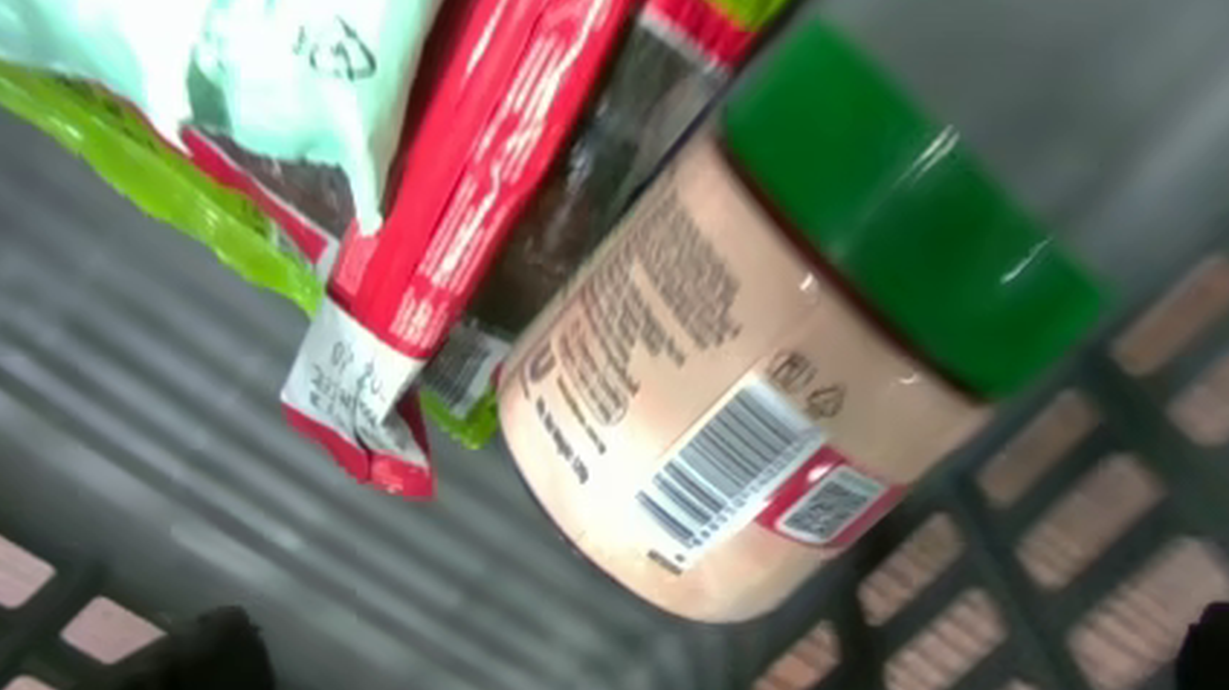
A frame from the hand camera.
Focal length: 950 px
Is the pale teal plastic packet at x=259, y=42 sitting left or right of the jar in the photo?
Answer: left
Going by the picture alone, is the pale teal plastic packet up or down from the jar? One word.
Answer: up
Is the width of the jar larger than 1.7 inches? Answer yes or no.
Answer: yes
